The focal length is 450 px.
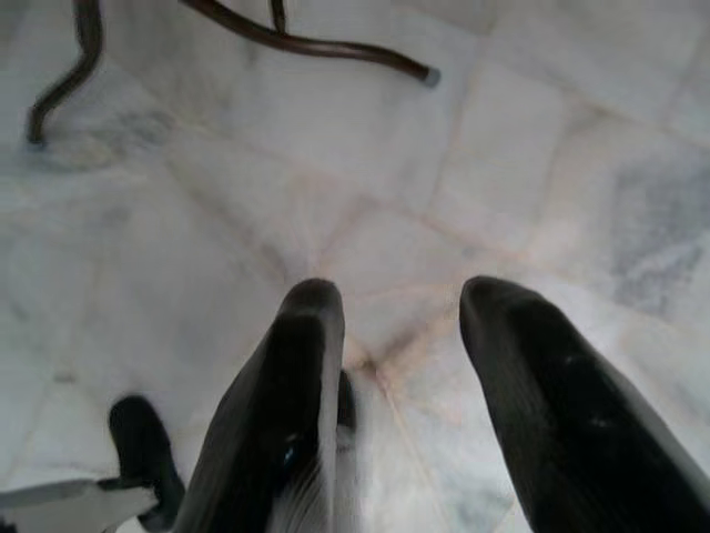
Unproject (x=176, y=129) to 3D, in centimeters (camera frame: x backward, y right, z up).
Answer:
(-72.5, -29.1, 21.9)

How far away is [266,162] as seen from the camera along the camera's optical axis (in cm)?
68.8

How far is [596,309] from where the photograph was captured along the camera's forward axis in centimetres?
62.6

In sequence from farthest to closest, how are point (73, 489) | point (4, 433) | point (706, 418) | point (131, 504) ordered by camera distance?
point (4, 433) → point (706, 418) → point (131, 504) → point (73, 489)

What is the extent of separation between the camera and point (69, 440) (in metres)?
0.669

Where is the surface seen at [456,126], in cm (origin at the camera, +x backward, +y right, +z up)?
(-66.7, 15.1, 20.6)

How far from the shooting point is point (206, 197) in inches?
27.16

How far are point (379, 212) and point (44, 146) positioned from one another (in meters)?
0.601

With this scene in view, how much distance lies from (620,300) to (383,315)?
33.4cm

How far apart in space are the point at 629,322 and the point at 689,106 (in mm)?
334

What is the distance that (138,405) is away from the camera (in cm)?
65.7

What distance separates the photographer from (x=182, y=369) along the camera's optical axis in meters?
0.661

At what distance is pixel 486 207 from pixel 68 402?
69.3 cm

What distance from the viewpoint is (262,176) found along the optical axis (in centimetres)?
68.6

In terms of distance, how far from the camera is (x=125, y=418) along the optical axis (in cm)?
64.9

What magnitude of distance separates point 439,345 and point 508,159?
0.291 meters

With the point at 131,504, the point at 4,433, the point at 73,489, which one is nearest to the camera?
the point at 73,489

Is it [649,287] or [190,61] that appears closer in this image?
[649,287]

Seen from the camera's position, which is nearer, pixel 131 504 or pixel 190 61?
pixel 131 504

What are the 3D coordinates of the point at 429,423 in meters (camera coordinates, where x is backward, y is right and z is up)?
(-0.623, 0.104, -0.223)

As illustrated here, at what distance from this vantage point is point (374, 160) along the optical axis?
672 mm

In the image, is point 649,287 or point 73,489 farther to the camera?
point 649,287

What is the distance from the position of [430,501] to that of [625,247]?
1.473 ft
